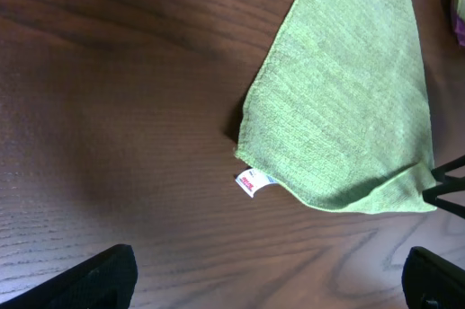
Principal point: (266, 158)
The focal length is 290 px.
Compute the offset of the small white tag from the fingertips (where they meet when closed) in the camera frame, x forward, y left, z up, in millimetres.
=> 161, 11, 15
